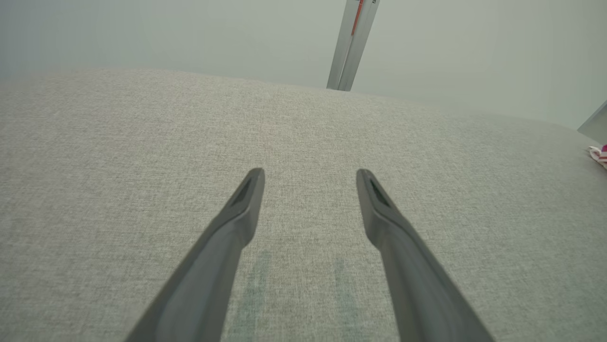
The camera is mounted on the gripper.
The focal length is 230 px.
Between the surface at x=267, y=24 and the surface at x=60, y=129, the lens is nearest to the surface at x=60, y=129.
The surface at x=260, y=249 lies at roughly 6 inches from the camera.
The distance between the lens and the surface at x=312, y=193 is 7 inches.
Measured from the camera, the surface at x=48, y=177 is 6 inches away.
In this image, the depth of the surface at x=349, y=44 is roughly 24 inches.
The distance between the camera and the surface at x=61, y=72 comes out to 11 inches.
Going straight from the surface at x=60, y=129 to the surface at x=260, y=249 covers 8 inches.
